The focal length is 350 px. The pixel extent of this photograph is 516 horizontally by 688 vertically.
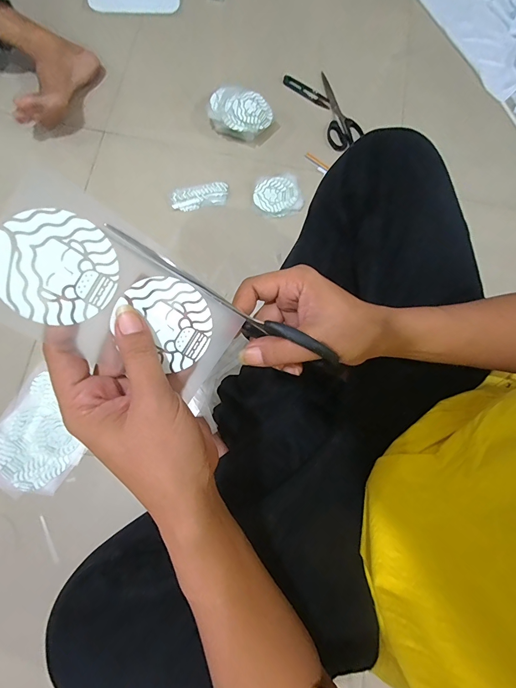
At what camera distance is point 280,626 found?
0.922ft

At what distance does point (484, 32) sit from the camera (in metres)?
0.834

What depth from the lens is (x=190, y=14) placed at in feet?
2.592

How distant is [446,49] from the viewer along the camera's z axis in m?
0.806

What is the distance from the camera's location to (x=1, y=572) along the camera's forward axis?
49.0cm

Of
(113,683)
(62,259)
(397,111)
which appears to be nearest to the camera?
(62,259)

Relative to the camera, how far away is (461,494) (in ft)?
1.023

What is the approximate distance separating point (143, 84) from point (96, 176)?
229mm

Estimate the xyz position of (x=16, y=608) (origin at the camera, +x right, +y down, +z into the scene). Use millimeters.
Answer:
(-333, 365, 480)

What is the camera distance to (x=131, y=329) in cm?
23.1

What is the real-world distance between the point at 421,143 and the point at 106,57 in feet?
2.264

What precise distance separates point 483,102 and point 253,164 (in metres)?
0.558

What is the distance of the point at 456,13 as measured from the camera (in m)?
0.825

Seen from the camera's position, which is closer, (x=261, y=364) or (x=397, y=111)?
(x=261, y=364)

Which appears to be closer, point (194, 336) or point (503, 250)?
point (194, 336)

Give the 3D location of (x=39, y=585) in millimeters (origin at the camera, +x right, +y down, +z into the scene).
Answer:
(-310, 344, 494)

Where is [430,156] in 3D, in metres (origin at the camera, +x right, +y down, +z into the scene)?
(0.200, -0.217, 0.402)

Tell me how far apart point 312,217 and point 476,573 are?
39.4 centimetres

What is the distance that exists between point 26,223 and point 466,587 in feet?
1.244

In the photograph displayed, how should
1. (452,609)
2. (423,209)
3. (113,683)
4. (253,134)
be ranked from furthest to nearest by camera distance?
(253,134)
(423,209)
(113,683)
(452,609)

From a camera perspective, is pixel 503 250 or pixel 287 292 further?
pixel 503 250

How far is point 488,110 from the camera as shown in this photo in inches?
30.74

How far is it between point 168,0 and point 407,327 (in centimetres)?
96.1
